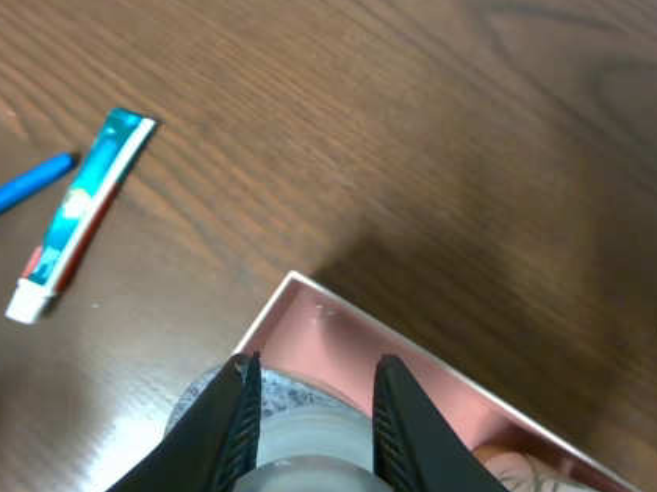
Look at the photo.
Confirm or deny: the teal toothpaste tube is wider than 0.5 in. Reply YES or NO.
YES.
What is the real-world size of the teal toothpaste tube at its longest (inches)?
5.7 in end to end.
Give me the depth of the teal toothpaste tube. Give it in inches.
12.9 in or so.
